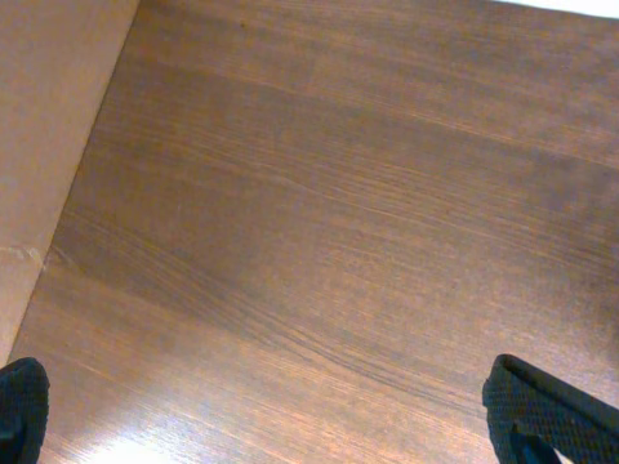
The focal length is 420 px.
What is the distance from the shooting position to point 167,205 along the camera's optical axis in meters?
0.478

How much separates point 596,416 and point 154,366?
1.496 feet

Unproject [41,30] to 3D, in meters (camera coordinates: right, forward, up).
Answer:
(-0.268, 0.399, 0.202)

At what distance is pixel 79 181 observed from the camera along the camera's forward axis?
0.499 meters

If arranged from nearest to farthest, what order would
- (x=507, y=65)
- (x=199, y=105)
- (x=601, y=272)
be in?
1. (x=601, y=272)
2. (x=507, y=65)
3. (x=199, y=105)

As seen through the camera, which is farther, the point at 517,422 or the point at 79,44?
the point at 79,44

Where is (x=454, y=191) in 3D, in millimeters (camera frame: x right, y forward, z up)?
(146, 434, 41)

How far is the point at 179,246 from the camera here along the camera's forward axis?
469 mm

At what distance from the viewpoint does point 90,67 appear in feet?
1.555

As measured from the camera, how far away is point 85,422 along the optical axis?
45.7cm

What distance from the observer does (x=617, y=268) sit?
40.3cm

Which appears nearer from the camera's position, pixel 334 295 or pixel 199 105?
pixel 334 295

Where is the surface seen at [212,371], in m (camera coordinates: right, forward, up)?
(-0.105, 0.443, -0.150)

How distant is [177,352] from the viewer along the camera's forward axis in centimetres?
45.2

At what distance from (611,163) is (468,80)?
0.515 feet

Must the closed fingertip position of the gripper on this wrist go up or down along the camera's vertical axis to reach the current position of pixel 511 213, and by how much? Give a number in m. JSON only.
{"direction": "up", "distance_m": 0.052}

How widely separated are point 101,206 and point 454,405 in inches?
17.48

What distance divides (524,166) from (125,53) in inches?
18.96

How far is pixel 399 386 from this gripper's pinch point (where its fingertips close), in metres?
0.354

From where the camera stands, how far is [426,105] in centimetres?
45.1

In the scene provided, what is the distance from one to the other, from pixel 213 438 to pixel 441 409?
0.234 metres

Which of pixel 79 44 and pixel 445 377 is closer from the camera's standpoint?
pixel 445 377

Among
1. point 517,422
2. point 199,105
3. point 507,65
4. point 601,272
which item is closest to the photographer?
point 517,422

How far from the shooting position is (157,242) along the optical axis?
1.552 ft

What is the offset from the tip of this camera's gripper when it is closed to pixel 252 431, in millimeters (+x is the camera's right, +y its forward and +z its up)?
(-53, 334, -172)

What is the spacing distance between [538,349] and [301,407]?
233mm

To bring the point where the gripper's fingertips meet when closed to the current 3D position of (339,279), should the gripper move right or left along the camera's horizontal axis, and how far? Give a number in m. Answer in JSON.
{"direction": "right", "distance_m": 0.038}
